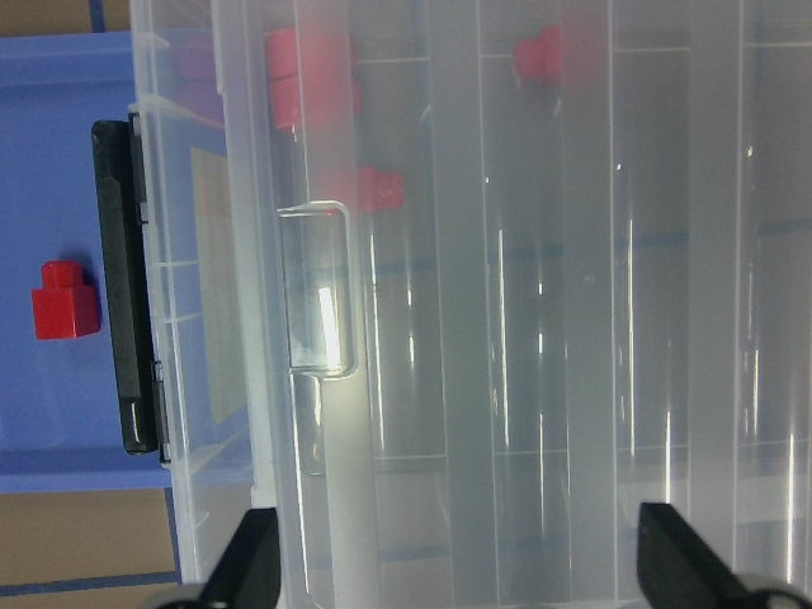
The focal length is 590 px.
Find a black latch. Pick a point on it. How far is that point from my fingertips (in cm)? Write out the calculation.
Where the fingertips would meet: pixel (455, 517), depth ≈ 16.0 cm
Black latch: pixel (127, 293), depth ≈ 30.9 cm
Ahead = object depth - fingertip depth = 30.9 - 16.0 = 14.9 cm
Right of the fingertips ≈ -16.1 cm
Down from the fingertips ≈ -6.4 cm
Total distance = √(ahead² + right² + down²) = √(14.9² + (-16.1)² + (-6.4)²) = 22.9 cm
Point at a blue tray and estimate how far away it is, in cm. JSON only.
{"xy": [51, 165], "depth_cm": 44.5}
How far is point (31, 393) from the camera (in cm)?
46.6
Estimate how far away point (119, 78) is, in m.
0.43
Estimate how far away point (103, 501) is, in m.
0.48
